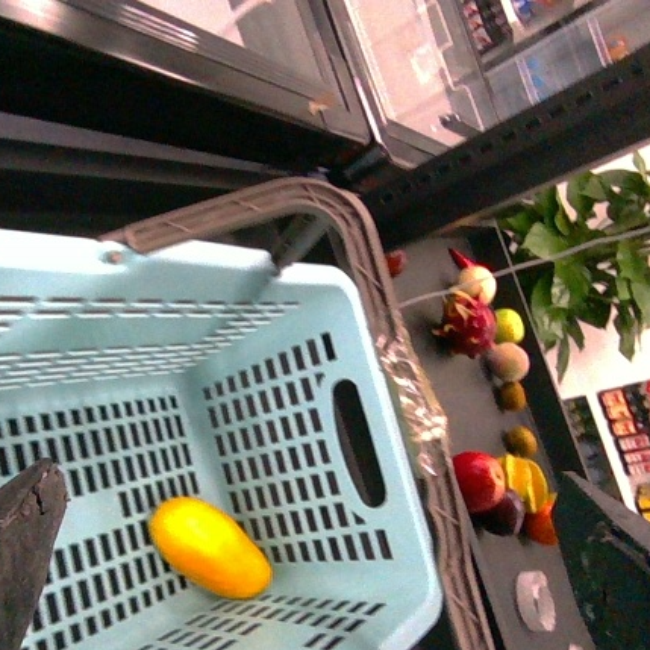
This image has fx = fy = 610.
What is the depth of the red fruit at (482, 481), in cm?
96.2
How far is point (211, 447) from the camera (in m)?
0.584
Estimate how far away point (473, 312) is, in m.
1.102
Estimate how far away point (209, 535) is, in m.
0.495
